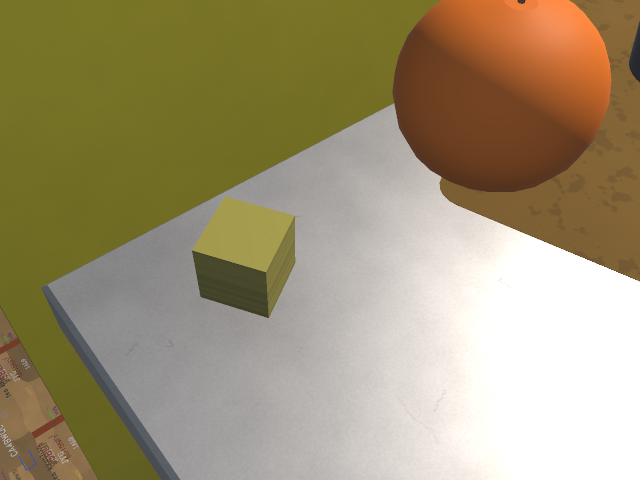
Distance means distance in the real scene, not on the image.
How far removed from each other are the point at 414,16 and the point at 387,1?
4.1 cm

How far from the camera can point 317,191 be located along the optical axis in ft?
0.903

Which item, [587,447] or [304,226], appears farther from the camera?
[304,226]

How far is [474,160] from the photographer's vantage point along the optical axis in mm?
239

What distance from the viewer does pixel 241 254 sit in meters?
0.221

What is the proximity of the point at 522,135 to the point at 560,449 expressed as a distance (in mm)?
99

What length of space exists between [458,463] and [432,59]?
130 mm

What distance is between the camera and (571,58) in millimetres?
226

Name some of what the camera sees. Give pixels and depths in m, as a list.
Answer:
- block [245, 256]: 0.220 m

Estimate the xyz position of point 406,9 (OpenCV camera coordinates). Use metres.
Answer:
(0.068, -0.181, 0.548)

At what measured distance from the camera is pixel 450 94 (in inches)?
9.11

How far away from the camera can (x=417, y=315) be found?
238 millimetres

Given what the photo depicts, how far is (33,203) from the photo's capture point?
43.1cm

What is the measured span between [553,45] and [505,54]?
0.016 meters

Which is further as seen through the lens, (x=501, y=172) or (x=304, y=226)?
(x=304, y=226)

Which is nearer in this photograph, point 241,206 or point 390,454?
point 390,454

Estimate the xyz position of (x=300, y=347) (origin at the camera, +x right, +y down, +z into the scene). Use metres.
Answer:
(-0.006, 0.035, 0.229)

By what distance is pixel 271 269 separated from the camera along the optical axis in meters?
0.222
